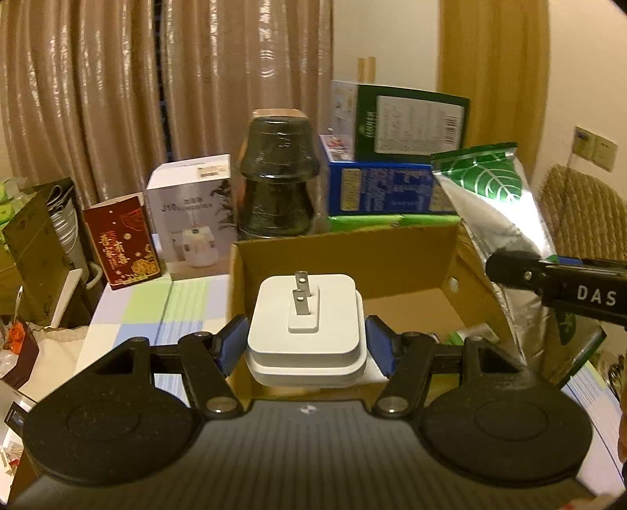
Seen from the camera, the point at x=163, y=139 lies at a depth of 1205 mm.
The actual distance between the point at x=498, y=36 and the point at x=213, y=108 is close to 1187 mm.
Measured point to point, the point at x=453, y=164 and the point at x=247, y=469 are 202 mm apart.
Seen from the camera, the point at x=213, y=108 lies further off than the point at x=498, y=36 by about 697 mm.
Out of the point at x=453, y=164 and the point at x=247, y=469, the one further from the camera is the point at x=453, y=164.
